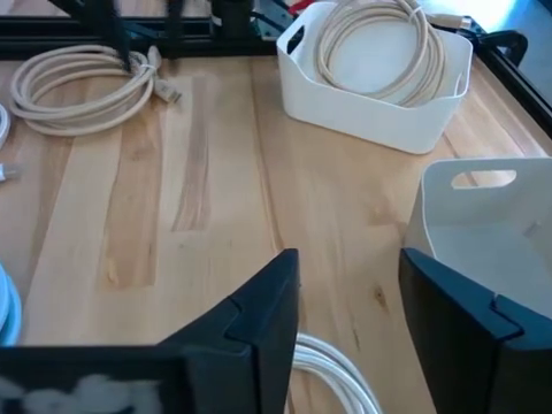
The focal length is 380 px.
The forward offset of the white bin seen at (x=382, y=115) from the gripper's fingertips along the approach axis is 0.299 m.
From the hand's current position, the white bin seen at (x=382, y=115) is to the right.
